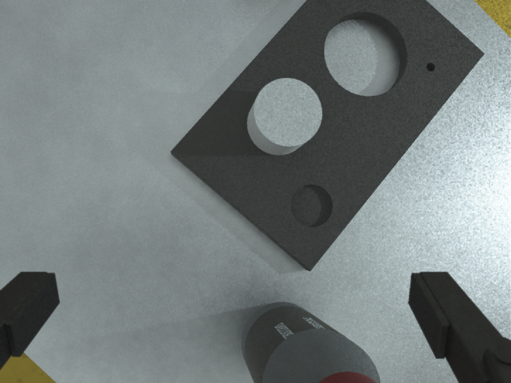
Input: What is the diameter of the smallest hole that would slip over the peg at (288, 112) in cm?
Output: About 3 cm.
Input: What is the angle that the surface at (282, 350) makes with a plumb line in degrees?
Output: About 0 deg.
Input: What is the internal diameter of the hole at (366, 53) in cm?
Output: About 5 cm.
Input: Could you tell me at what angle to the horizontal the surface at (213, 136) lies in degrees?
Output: About 0 deg.
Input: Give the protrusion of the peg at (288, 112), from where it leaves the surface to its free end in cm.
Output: About 3 cm.
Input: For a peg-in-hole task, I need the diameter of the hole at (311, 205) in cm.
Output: About 2 cm.
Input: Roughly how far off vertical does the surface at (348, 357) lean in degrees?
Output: About 19 deg.
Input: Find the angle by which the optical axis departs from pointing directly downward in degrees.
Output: About 9 deg.
